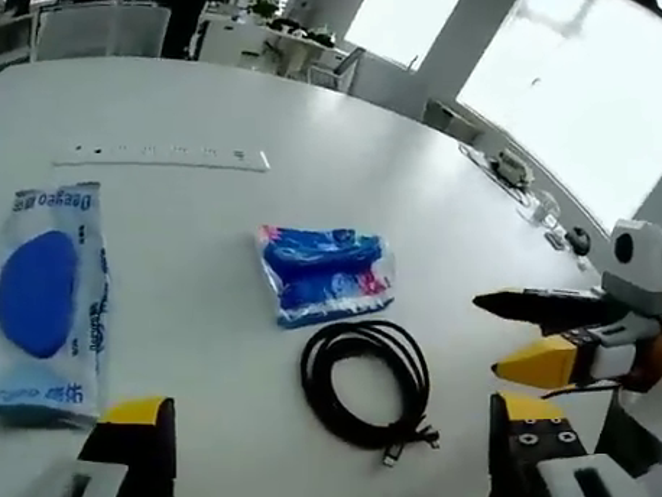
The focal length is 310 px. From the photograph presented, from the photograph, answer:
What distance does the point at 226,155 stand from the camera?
0.383 meters

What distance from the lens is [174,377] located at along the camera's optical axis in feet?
0.552

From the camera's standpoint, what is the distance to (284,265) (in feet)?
0.821

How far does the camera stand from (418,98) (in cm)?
134.9

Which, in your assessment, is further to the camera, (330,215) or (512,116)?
(512,116)

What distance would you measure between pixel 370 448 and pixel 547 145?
2368 millimetres

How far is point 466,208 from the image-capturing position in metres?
0.635

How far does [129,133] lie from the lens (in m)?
0.335

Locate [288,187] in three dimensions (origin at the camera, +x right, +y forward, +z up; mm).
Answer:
(-55, 386, 79)

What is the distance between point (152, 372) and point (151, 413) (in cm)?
10.2

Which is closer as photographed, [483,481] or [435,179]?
[483,481]

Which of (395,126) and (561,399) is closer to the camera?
(561,399)

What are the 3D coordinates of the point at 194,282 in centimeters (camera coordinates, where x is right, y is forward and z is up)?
(-11.1, 22.9, -2.6)

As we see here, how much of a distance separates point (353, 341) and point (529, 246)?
0.689 metres

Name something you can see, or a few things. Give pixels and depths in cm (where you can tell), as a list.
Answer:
- blue crinkled packet (324, 273): 27.9 cm
- long white strip (162, 156): 32.7 cm
- black coiled cable (364, 382)
- white table (194, 81): 56.6 cm
- blue disc (42, 301)

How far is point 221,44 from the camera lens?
89.16 inches

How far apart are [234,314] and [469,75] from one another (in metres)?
2.815

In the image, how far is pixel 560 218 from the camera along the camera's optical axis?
5.420 feet
